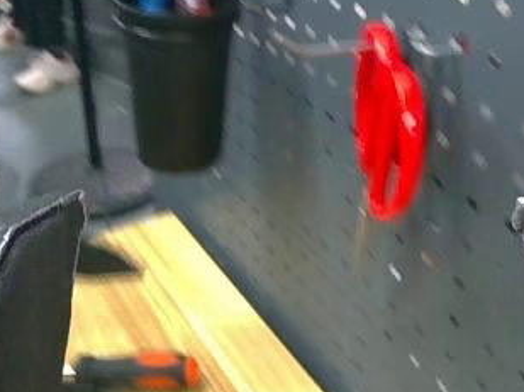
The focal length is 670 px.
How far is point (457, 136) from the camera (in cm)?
31.1
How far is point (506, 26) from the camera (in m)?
0.275
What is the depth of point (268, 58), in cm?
45.8
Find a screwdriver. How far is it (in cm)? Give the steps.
Pixel: (148, 369)
Endpoints: (75, 371), (200, 371)
Apparent span = 200 - 75 = 125 px
Physical span ≈ 8.9 cm
Distance from the camera = focal length * physical span / apparent span = 670 * 8.9 / 125 = 47.7 cm
